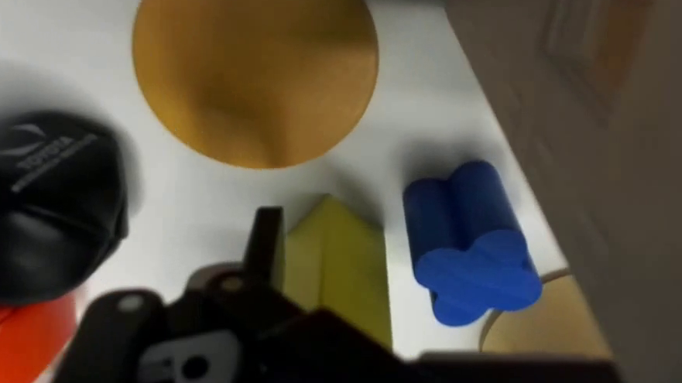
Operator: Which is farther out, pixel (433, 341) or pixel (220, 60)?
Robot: pixel (433, 341)
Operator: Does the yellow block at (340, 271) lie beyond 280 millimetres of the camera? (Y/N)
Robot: N
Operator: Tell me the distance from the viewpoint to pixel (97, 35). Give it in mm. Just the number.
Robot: 173
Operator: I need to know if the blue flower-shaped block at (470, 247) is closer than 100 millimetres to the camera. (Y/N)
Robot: N
